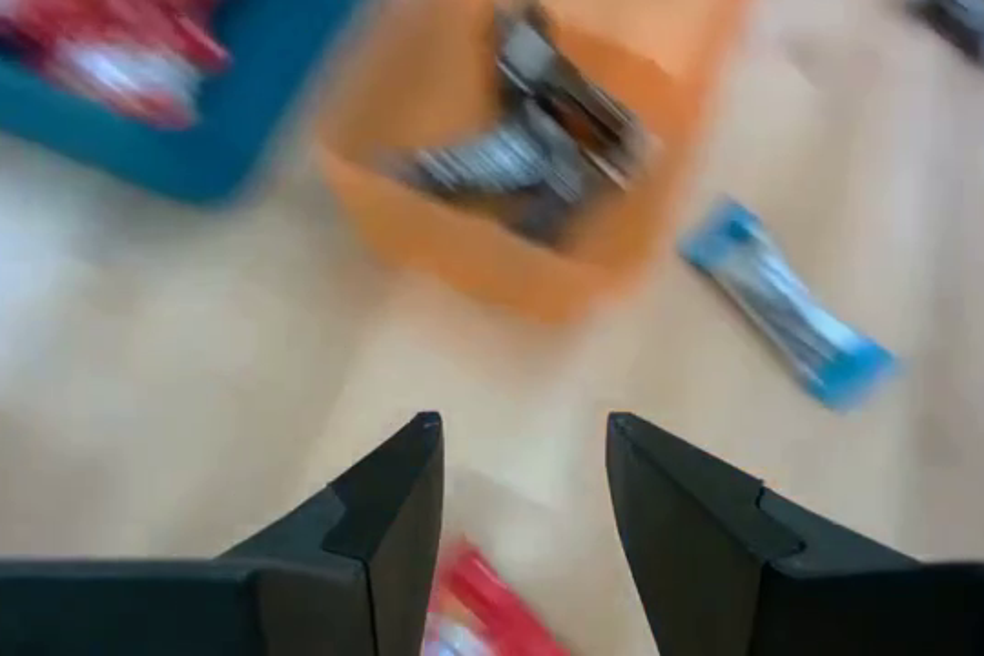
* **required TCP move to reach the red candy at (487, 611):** left by 0.6 cm; down by 10.6 cm; forward by 6.4 cm
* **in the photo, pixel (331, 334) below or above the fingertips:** above
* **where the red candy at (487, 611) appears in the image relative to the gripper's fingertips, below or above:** below
